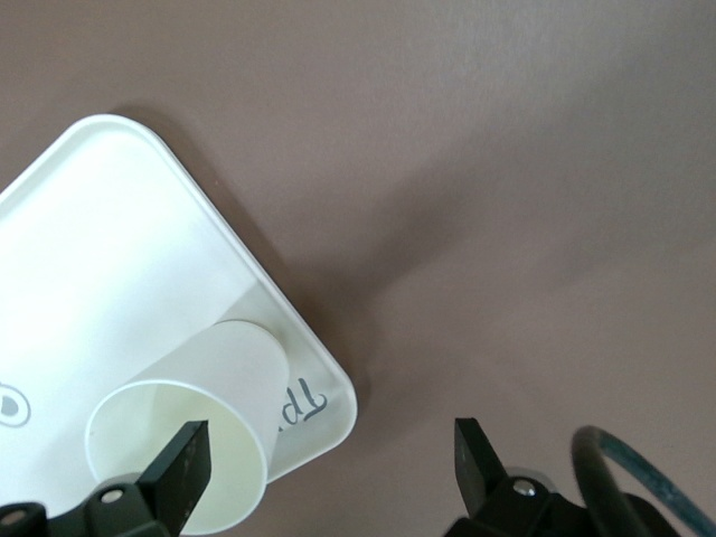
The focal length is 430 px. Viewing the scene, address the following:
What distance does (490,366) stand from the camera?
0.801ft

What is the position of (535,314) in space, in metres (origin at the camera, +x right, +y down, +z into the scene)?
(0.094, 0.024, 0.233)

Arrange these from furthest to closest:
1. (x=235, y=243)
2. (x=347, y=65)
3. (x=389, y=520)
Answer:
(x=389, y=520), (x=235, y=243), (x=347, y=65)

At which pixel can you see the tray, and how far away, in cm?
(102, 257), 24.2 cm

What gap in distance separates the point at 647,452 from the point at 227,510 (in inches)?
9.25

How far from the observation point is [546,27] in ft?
0.634

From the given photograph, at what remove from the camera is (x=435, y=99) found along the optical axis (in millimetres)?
206

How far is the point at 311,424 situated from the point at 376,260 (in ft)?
0.357

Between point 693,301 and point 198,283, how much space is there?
264 millimetres

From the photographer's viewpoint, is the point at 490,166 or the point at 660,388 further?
the point at 660,388

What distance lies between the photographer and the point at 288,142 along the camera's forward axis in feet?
0.717

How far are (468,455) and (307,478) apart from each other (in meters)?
0.183

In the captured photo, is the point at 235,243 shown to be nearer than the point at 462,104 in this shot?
No

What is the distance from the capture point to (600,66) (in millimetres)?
196

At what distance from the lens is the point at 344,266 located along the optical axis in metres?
0.235

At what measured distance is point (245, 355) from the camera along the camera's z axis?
20.7 centimetres

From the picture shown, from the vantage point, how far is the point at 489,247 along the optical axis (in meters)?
0.225

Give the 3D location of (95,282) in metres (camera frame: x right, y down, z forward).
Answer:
(-0.153, 0.007, 0.248)
